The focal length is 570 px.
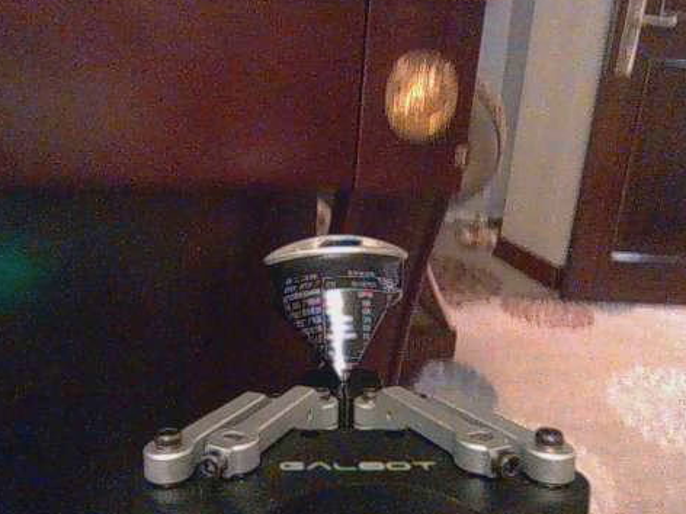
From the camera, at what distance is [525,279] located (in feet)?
7.27

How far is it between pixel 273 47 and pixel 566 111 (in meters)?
1.99

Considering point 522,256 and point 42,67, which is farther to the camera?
point 522,256

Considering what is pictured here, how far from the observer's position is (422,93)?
0.33 metres

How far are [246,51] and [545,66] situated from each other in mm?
2143

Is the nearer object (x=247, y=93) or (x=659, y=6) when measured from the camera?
(x=247, y=93)

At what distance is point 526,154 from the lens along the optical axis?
7.545 feet

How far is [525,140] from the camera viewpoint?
2.31 metres

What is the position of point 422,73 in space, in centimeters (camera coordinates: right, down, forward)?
(4.5, -10.5, 32.6)

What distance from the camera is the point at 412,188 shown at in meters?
0.35

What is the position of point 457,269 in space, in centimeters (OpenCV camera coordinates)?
(44.7, 4.8, 227.0)

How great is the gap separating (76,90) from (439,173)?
0.21 metres

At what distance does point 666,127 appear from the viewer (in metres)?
1.87

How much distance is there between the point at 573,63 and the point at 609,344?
0.98 m

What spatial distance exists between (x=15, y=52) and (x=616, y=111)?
1.92m

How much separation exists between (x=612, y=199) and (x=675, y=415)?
807 mm

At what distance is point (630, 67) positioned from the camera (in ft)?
5.92

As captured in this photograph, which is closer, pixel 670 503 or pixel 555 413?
pixel 670 503

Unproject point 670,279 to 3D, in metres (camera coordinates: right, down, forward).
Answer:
(1.133, 0.078, 2.025)

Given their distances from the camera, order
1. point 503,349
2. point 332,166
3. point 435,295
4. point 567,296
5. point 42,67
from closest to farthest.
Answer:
point 42,67, point 332,166, point 435,295, point 503,349, point 567,296

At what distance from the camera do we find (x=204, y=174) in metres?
0.31

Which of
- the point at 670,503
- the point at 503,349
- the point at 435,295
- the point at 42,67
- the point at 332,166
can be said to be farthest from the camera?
the point at 503,349

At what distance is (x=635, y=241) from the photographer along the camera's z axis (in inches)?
78.21
